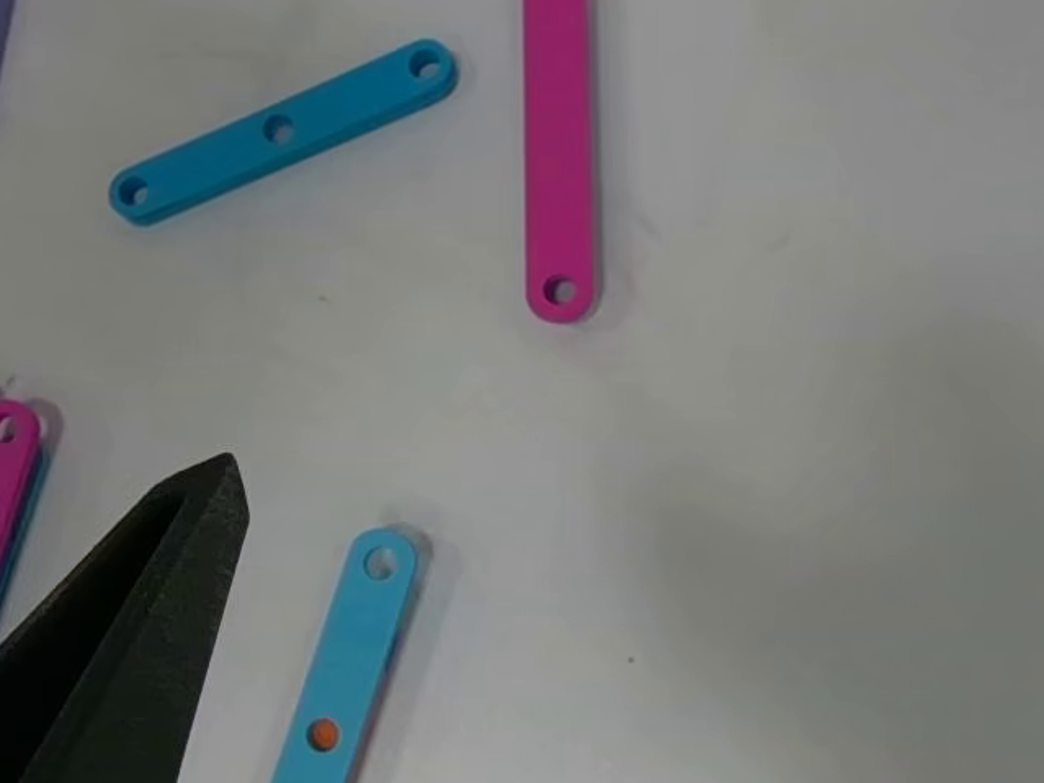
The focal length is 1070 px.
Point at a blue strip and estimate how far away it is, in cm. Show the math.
Position in the image: (402, 80)
Endpoints: (115, 208), (453, 60)
Apparent size = √((453 - 115)² + (208 - 60)²) = 369 px
True size ≈ 11.8 cm
Distance = focal length × true size / apparent size = 1070 × 11.8 / 369 = 34.2 cm
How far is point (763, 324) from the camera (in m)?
0.314
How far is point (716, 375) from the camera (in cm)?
31.3
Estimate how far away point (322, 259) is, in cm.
33.4
